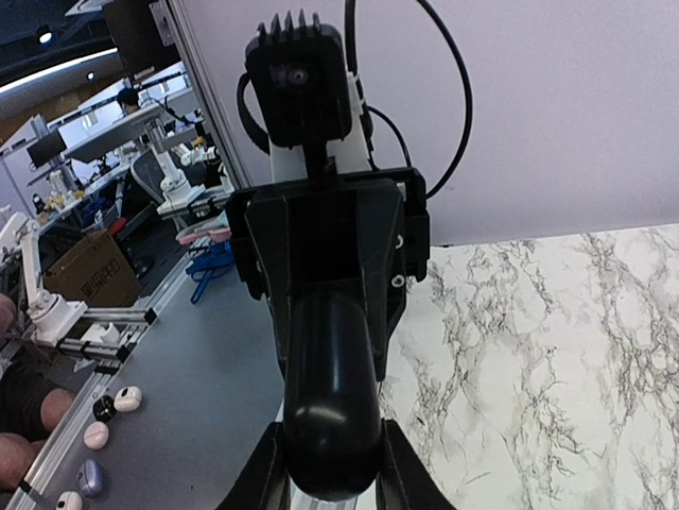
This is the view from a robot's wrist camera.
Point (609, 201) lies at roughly 22 inches from the camera.
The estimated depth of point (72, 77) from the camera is 136 inches.
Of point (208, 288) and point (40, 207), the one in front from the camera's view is point (208, 288).
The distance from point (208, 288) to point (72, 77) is 183 inches.
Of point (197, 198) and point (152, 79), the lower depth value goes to point (152, 79).
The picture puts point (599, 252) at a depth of 19 inches.
